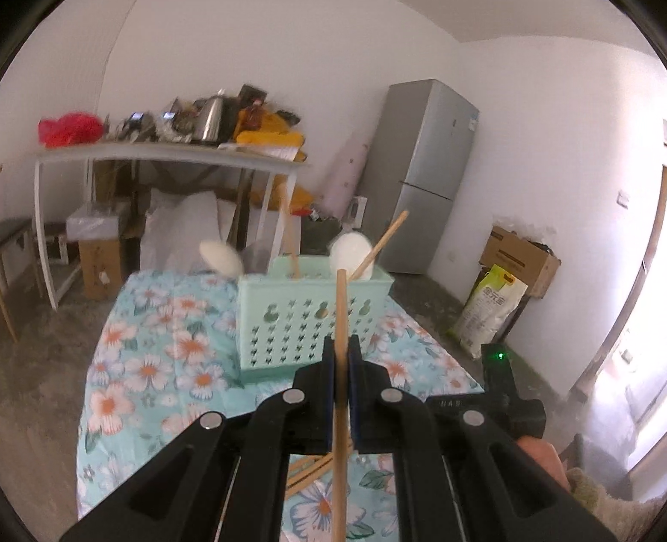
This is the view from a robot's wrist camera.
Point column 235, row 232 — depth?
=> 5.0 ft
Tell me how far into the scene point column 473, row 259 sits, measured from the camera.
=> 6.4 ft
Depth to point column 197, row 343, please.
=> 1.0 ft
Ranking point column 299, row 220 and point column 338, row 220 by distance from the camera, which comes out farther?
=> point column 338, row 220
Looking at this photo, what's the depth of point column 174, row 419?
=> 0.7 ft
